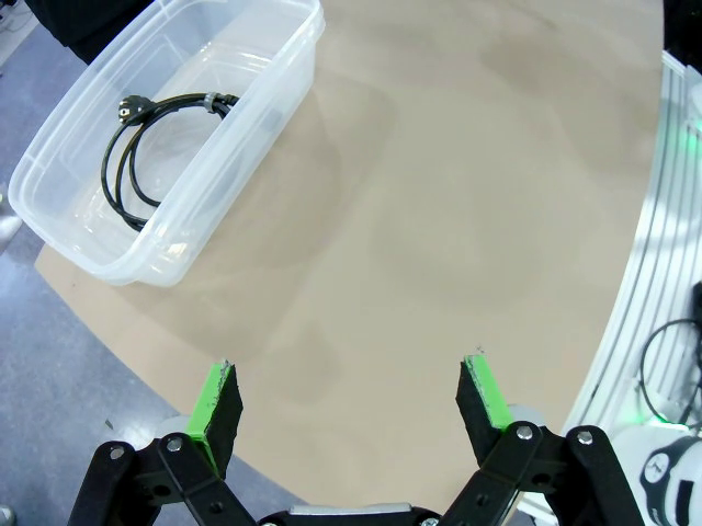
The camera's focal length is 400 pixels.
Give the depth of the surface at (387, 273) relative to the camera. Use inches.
14.5 inches.
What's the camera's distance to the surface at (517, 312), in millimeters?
355 millimeters from the camera.
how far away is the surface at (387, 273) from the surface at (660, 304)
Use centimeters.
Around 48.2 centimeters, point to point.
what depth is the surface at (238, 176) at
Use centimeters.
36.8 centimeters, roughly.
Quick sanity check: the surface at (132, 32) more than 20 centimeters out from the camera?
Yes
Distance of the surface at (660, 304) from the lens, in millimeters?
Around 498 millimeters.
